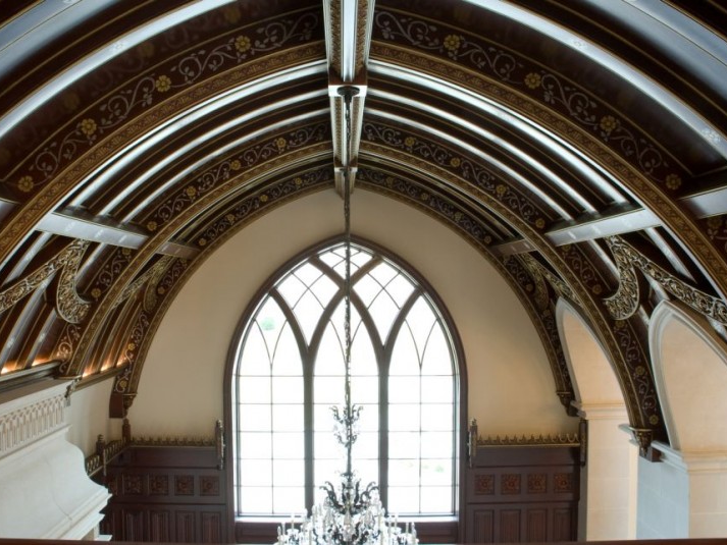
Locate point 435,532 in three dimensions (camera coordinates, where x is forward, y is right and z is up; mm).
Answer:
(9423, 1000, -3597)

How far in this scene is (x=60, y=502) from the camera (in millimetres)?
5711

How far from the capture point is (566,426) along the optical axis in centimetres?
939

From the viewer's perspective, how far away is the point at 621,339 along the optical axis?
6489mm

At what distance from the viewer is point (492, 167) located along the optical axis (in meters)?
6.29

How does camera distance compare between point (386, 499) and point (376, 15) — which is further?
point (386, 499)

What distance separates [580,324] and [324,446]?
12.8 ft

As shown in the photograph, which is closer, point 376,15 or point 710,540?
point 710,540

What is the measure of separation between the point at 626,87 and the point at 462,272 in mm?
5704

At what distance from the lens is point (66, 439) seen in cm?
739

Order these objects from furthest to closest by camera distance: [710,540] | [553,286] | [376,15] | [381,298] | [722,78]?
[381,298]
[553,286]
[376,15]
[722,78]
[710,540]

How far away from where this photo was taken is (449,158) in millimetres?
6480

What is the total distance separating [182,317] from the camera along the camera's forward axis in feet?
30.4

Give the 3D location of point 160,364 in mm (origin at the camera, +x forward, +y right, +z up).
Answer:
(9269, -2787, -1260)

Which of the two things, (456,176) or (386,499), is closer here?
(456,176)

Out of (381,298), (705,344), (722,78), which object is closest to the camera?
(722,78)

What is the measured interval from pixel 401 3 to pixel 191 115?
1561 millimetres

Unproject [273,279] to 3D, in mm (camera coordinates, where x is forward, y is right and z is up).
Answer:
(9233, -1224, -97)

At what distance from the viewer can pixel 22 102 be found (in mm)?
3012

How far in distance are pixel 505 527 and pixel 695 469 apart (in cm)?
389

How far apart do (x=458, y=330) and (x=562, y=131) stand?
224 inches

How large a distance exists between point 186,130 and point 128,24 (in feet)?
6.46

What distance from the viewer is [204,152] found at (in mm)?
5629
